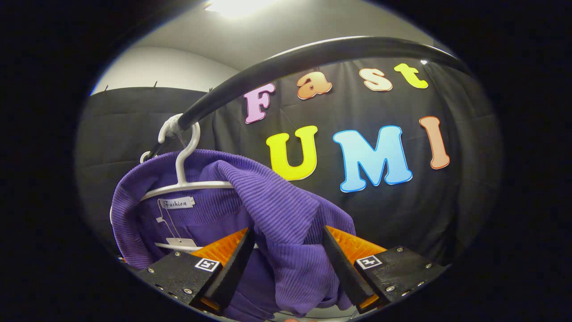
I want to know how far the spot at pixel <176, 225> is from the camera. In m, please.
0.128

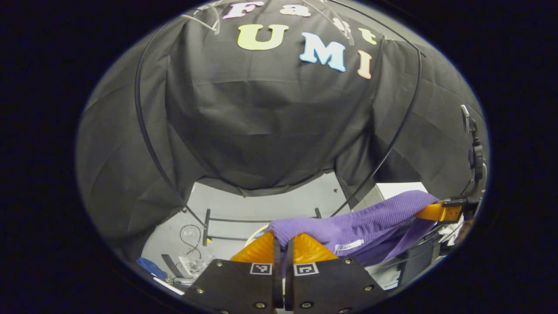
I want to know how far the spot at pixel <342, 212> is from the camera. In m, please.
1.153

